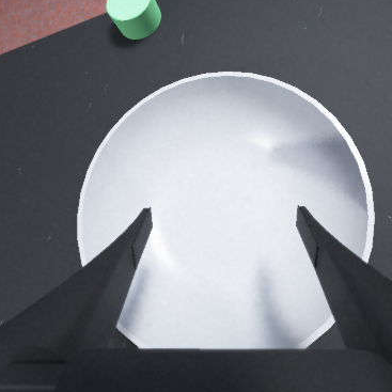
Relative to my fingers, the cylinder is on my left.
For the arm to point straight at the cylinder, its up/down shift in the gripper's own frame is 110 mm up.
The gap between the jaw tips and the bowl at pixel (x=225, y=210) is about 66 mm.
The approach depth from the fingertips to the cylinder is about 154 mm.
